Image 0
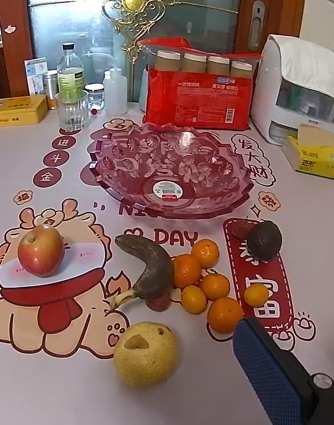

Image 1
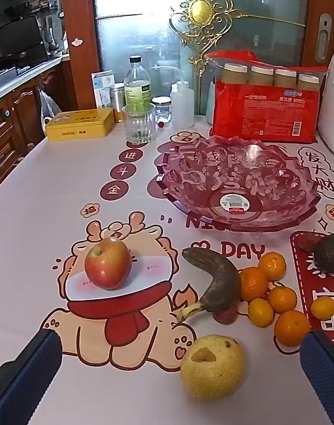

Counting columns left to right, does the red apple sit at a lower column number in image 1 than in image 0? no
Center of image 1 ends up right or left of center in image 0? left
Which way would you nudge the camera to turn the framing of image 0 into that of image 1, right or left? left
